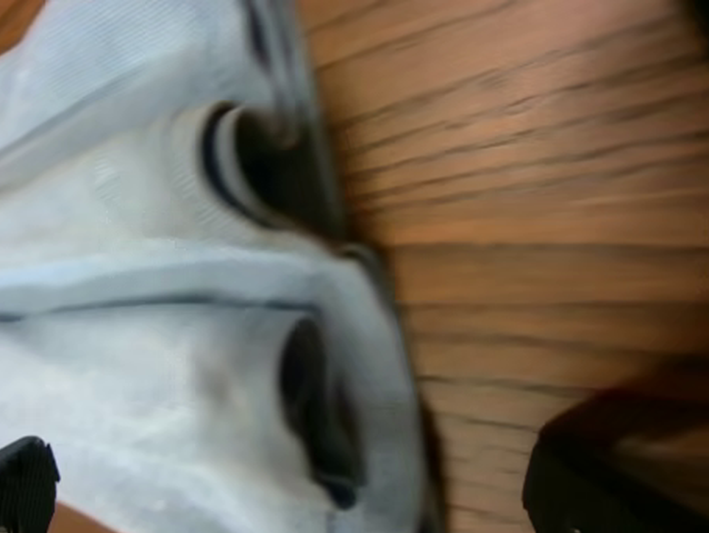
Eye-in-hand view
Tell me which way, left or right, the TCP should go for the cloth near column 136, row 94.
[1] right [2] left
[2]
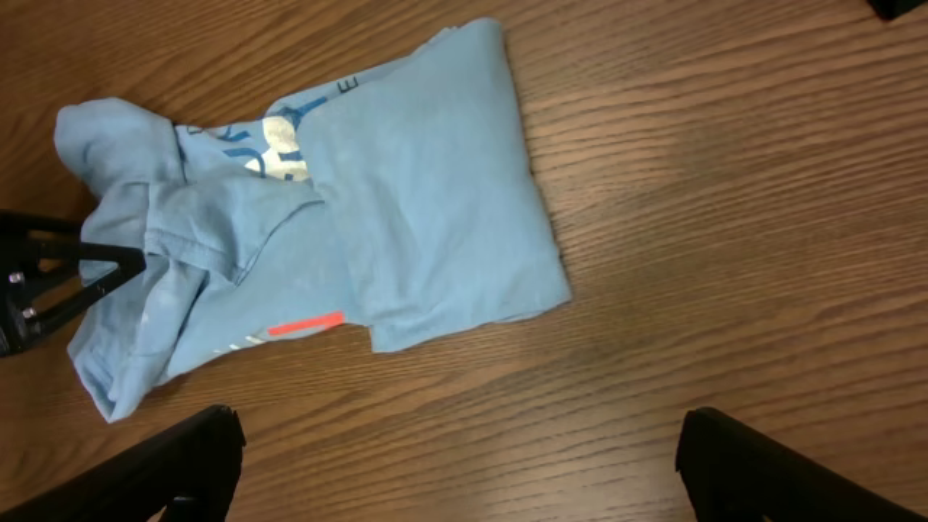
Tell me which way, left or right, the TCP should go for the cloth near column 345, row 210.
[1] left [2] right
[1]
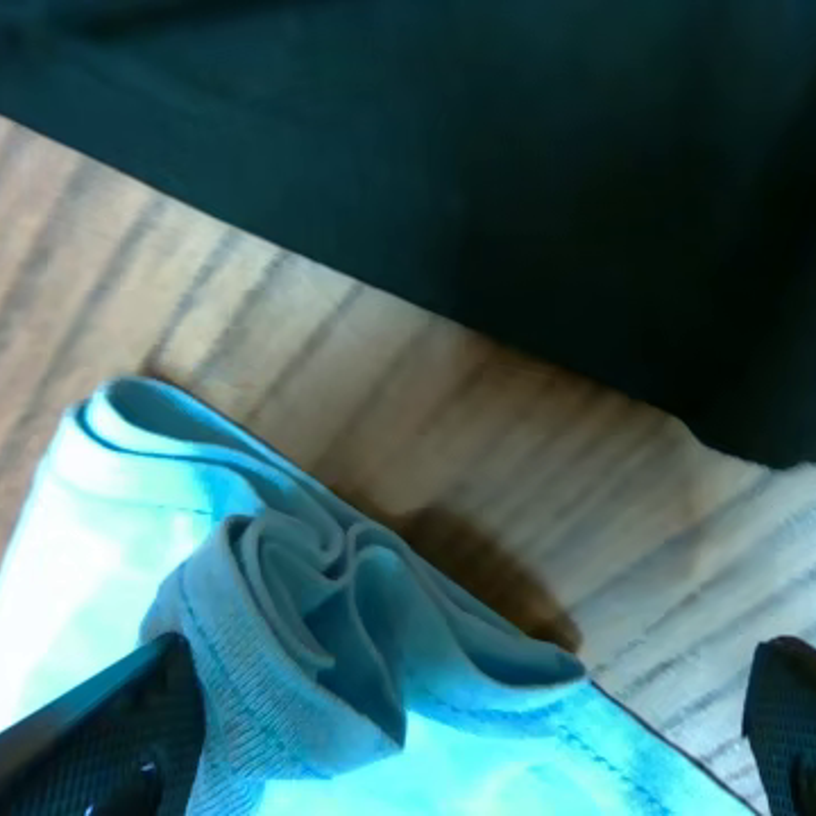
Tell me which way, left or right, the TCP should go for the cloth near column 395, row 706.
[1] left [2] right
[1]
